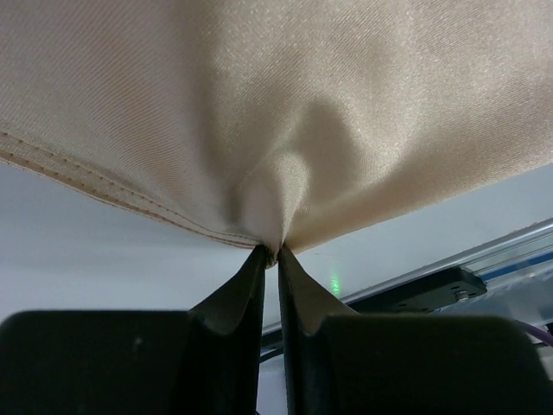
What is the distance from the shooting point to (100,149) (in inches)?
3.57

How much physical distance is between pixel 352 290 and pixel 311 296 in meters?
0.162

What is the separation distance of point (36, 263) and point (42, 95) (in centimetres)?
9.4

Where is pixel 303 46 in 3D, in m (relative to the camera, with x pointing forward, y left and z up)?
(0.073, -0.006, 0.035)

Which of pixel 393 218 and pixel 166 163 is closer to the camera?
pixel 166 163

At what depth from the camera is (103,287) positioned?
0.172 meters

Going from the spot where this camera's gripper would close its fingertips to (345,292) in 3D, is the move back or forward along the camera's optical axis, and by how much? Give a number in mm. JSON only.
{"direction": "forward", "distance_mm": 95}

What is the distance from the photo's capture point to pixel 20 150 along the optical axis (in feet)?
0.282

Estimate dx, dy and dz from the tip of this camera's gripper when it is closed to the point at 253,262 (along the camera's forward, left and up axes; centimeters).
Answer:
(-3.0, 0.5, 0.0)

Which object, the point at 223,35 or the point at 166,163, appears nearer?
the point at 223,35

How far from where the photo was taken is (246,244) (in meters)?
0.150

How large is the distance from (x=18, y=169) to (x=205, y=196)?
53 mm

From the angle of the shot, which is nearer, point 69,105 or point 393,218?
point 69,105

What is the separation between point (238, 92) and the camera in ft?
0.265

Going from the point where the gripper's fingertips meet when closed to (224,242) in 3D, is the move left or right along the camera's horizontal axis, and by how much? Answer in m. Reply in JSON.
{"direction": "left", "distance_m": 0.019}

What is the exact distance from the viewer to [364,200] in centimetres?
13.5

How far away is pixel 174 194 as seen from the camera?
4.40 inches

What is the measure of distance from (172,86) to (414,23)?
0.183 ft

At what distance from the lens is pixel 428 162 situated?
0.398ft

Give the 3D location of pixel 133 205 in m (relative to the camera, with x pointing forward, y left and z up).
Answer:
(0.110, 0.047, 0.001)

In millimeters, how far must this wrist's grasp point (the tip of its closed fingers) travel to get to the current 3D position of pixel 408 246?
83

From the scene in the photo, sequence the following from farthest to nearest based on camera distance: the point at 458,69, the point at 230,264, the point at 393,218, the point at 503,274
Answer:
the point at 503,274, the point at 230,264, the point at 393,218, the point at 458,69

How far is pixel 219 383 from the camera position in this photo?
52 mm

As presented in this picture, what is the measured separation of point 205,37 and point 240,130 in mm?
29

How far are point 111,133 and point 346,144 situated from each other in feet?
0.216

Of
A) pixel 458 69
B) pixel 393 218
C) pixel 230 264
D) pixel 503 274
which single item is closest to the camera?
pixel 458 69

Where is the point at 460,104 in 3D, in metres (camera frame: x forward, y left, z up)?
(0.100, -0.054, 0.031)
